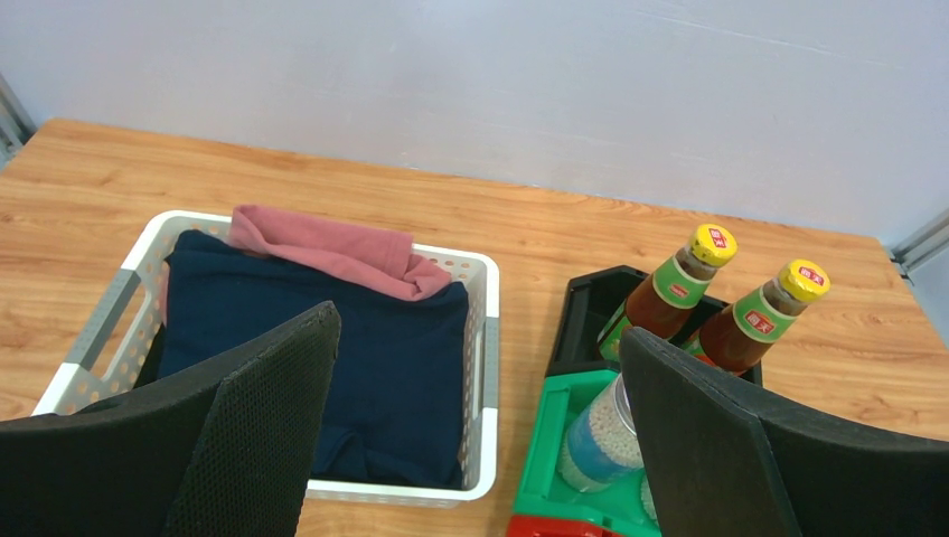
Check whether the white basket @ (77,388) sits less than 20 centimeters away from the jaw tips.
nope
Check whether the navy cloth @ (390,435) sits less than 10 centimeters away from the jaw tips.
nope
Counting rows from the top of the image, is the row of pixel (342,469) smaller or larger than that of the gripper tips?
larger
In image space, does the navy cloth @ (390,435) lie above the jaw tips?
nope
